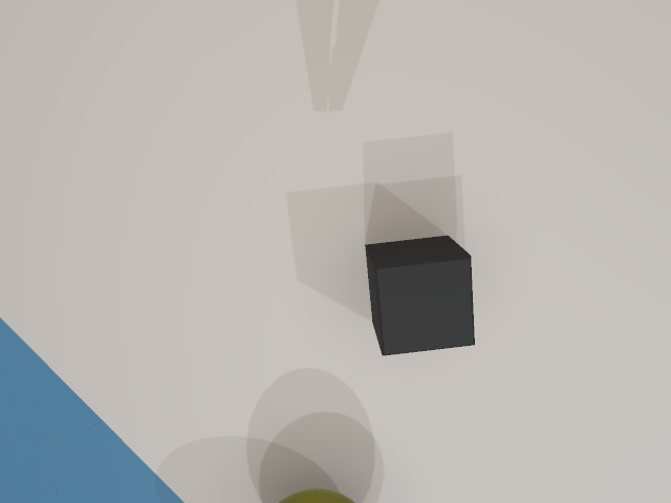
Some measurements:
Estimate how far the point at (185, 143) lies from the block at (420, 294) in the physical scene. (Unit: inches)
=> 4.5
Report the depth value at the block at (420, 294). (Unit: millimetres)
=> 204
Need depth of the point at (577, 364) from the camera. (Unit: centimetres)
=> 25.5
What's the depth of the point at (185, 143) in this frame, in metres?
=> 0.222
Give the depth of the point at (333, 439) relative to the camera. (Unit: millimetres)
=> 260
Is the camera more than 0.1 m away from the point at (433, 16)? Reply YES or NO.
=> YES
